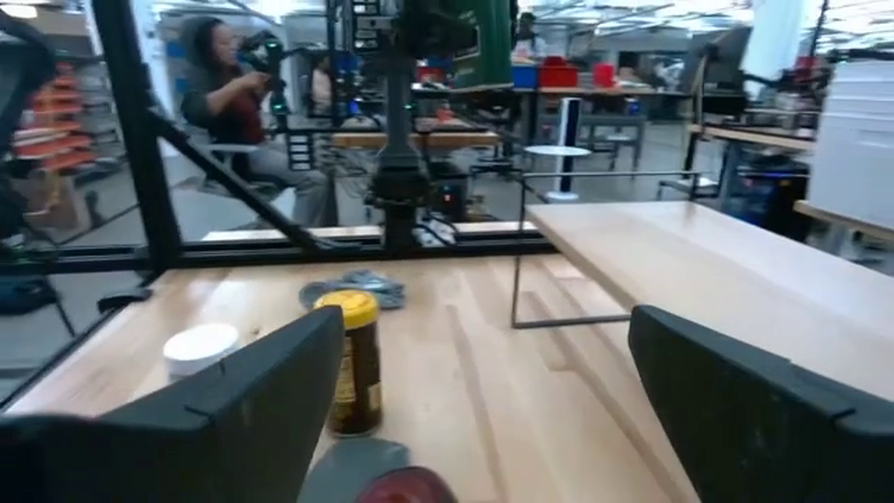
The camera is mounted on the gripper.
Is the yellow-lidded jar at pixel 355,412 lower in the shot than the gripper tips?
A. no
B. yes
B
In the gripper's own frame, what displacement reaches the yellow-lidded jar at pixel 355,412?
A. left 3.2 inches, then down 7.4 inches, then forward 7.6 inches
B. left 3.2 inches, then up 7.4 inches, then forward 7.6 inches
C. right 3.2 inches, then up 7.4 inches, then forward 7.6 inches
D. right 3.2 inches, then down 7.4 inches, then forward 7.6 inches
A
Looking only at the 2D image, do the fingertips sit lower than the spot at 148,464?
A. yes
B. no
B
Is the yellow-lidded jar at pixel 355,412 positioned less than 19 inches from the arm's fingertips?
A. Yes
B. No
A
